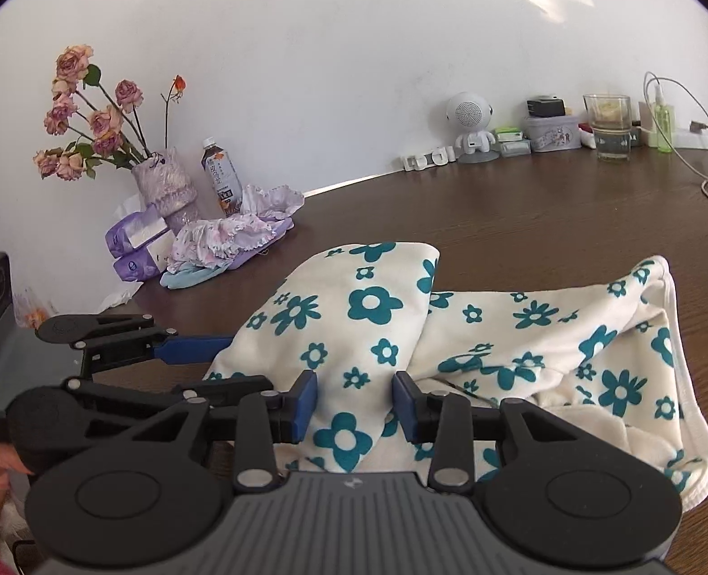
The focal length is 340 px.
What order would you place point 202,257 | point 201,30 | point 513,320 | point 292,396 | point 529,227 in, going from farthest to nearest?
point 201,30, point 202,257, point 529,227, point 513,320, point 292,396

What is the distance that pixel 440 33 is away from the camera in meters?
0.493

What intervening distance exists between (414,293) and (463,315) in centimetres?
4.0

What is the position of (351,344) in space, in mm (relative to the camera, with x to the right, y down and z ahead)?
(-1, 28, 163)

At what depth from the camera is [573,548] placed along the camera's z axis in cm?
3.0

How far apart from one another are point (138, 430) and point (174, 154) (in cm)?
78.0

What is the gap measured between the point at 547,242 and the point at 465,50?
476 mm

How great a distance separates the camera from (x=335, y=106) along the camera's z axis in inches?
24.07

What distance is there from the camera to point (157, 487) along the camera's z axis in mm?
45

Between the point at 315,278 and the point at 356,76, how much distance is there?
0.549 m

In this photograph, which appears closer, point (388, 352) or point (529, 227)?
point (388, 352)

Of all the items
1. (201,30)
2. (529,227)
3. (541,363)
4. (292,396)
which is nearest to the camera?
(292,396)

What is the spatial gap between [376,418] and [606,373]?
129 millimetres

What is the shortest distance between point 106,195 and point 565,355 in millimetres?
1164

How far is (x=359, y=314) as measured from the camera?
0.178 m

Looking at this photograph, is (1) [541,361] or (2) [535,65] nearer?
(1) [541,361]

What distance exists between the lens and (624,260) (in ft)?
0.690

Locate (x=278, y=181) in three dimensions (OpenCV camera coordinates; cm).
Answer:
(-16.9, -23.8, 71.8)

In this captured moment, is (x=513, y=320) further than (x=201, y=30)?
No

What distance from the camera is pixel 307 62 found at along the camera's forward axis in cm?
56.5

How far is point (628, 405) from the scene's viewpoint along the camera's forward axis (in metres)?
0.121

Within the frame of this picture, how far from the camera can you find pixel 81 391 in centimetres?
11.6

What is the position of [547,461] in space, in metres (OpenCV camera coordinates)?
(0.039, 0.035, 0.053)
